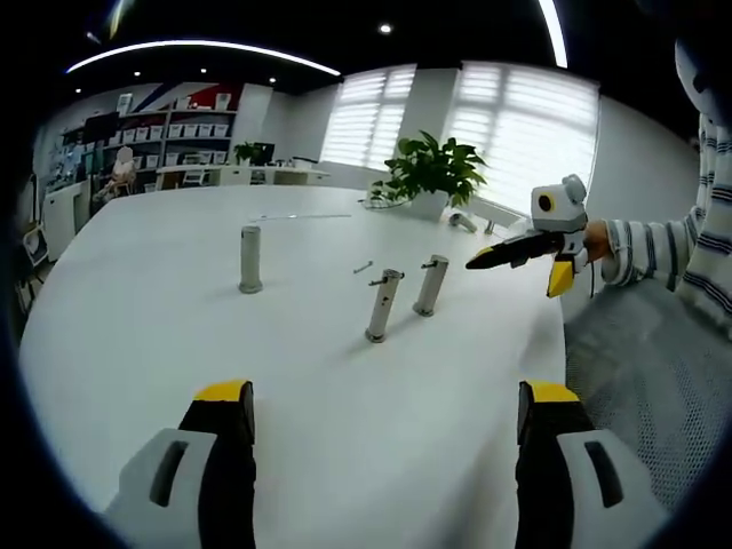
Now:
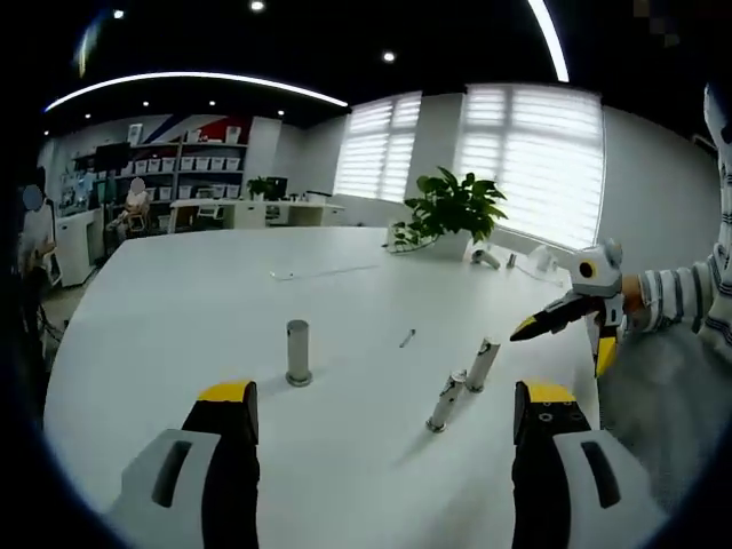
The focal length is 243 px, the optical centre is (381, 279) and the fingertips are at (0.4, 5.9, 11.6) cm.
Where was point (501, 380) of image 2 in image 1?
[453, 310]
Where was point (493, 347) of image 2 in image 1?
[441, 264]
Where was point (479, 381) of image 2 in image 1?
[429, 305]
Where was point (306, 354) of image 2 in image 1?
[257, 261]
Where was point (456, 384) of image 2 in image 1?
[390, 279]
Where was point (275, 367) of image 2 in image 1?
[231, 280]
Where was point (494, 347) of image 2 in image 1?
[442, 264]
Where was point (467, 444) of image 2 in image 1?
[407, 357]
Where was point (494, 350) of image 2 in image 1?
[442, 268]
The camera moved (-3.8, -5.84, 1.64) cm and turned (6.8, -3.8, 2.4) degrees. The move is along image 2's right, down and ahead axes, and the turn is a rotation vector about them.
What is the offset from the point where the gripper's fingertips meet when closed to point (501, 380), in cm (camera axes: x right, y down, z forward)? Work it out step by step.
In image 1: (453, 310)
Lens distortion: too large to triangulate
Depth: about 26.1 cm
Right of the camera: about 15.3 cm
Down from the camera: about 12.7 cm
Offset = (right, down, depth) - fingertips = (15.3, 12.7, 26.1) - (0.4, 5.9, 11.6) = (14.9, 6.8, 14.5) cm
If I closed now, would that point be between the fingertips? no
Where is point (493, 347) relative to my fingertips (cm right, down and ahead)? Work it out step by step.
In image 1: (441, 264)
Lens distortion: too large to triangulate
Depth: about 22.0 cm
Right of the camera: about 11.4 cm
Down from the camera: about 6.8 cm
Offset = (right, down, depth) - fingertips = (11.4, 6.8, 22.0) - (0.4, 5.9, 11.6) = (11.0, 0.9, 10.4) cm
If I closed now, would that point be between the fingertips? no
